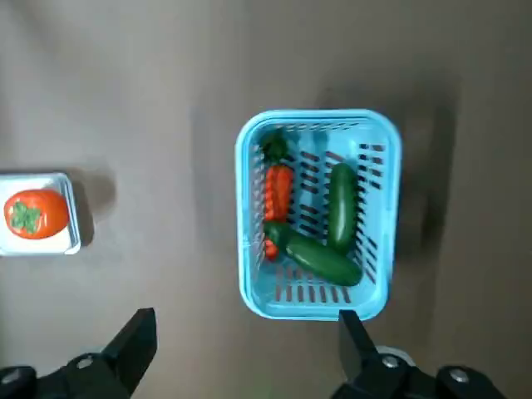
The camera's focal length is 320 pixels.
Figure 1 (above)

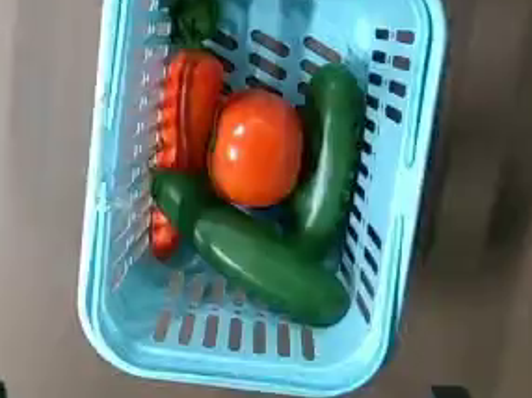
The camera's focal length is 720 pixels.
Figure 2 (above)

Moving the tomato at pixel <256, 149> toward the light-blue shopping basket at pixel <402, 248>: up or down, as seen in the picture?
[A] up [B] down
[B] down

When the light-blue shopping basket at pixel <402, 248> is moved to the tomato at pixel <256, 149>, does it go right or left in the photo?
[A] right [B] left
[B] left

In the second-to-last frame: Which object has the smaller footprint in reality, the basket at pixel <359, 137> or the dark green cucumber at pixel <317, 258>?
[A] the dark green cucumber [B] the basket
[A] the dark green cucumber

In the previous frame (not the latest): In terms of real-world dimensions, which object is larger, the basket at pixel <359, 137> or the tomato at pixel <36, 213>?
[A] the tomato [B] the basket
[B] the basket

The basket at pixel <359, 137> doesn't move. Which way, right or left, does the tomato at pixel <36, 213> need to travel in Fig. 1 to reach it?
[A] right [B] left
[A] right

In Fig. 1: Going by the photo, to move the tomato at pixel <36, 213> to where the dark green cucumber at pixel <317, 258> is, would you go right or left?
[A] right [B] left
[A] right

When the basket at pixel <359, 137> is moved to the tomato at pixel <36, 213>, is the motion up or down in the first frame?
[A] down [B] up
[A] down

